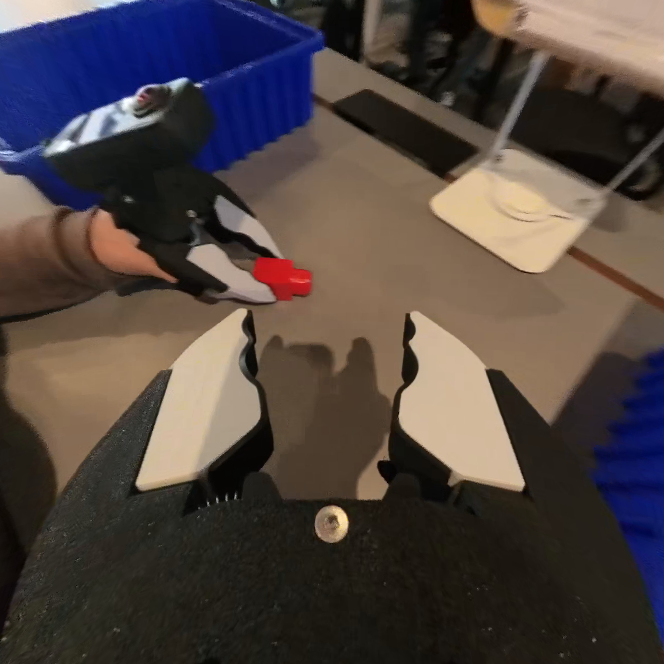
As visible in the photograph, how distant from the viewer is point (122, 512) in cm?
5.4

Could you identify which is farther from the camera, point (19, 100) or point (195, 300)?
point (19, 100)

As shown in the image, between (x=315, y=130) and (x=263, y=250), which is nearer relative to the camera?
(x=263, y=250)

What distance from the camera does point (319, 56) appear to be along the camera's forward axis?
1.917ft

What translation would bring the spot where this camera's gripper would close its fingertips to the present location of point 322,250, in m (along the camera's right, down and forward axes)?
(-0.011, -0.090, 0.196)

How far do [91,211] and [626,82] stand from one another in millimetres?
484

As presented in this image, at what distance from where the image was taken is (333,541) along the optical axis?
0.162ft

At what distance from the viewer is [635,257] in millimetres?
354

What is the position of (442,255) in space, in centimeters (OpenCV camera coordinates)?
(13.6, -9.4, 34.4)

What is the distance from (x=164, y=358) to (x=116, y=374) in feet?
0.140

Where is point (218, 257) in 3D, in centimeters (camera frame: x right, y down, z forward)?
(-9.9, -6.4, 24.2)

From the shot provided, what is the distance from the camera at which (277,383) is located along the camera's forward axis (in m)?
0.261

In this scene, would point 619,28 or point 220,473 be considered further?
point 619,28

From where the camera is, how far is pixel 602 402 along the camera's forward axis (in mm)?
264

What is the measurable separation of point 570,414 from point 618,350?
103 millimetres

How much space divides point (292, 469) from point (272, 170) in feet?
1.295

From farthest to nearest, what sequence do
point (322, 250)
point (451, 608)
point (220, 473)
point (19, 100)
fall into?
point (19, 100), point (322, 250), point (220, 473), point (451, 608)

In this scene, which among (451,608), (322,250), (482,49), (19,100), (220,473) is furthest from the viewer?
(482,49)

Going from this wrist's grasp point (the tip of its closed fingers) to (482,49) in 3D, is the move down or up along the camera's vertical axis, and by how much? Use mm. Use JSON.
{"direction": "up", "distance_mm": 1656}

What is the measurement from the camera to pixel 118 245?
0.752ft

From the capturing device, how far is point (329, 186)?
0.395 meters

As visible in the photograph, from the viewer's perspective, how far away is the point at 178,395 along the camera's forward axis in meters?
0.079

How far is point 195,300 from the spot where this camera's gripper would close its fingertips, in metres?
0.215

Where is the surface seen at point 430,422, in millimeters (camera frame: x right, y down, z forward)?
(25, 23, 71)

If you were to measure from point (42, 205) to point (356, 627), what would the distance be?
20.80 inches

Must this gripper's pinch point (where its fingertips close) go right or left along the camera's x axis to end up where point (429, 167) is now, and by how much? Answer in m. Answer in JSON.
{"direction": "right", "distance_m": 0.152}

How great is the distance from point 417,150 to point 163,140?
1.359 ft
